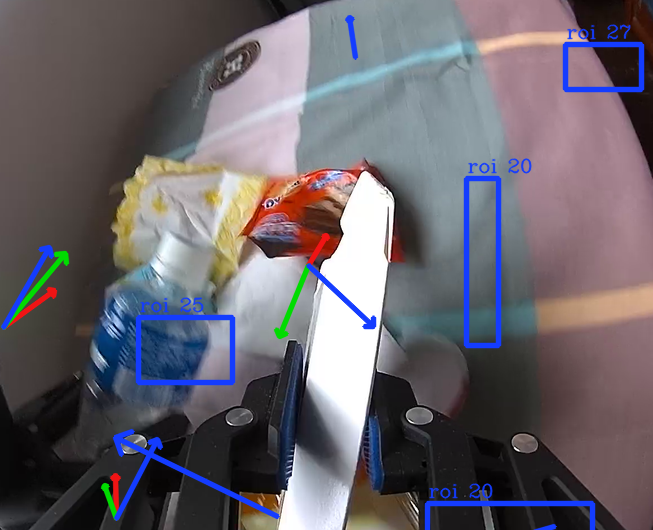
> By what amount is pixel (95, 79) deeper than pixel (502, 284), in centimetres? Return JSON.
{"answer_cm": 26.9}
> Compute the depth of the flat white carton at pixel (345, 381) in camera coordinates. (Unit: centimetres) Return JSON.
{"answer_cm": 8.7}
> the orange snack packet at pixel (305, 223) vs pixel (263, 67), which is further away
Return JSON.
{"answer": "pixel (263, 67)"}
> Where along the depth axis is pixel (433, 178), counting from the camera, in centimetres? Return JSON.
{"answer_cm": 20.6}
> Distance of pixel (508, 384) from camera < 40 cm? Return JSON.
{"answer": true}
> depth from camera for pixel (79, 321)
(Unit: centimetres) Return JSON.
{"answer_cm": 37.5}
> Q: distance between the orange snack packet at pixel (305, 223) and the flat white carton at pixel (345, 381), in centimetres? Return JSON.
{"answer_cm": 12.4}
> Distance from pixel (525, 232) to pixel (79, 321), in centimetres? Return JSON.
{"answer_cm": 49.5}
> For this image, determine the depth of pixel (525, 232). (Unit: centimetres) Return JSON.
{"answer_cm": 17.1}
